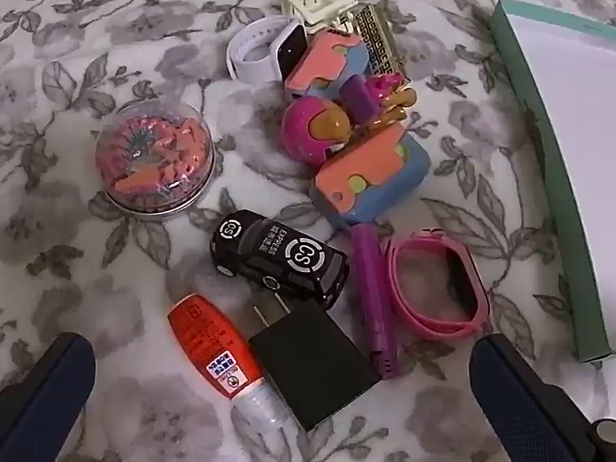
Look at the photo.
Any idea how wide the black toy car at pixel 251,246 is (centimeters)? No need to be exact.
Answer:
3
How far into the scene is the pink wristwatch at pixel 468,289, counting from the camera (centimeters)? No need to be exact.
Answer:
22
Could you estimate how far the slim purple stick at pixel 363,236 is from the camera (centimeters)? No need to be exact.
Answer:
23
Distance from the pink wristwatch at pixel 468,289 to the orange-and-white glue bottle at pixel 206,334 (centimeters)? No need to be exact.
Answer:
14
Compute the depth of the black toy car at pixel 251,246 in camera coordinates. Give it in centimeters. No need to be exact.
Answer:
22
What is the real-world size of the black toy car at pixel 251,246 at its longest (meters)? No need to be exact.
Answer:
0.07
